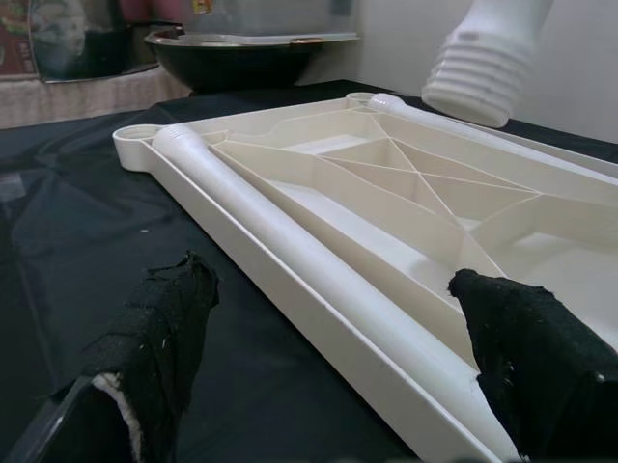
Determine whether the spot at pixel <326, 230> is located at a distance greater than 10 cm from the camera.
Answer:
yes
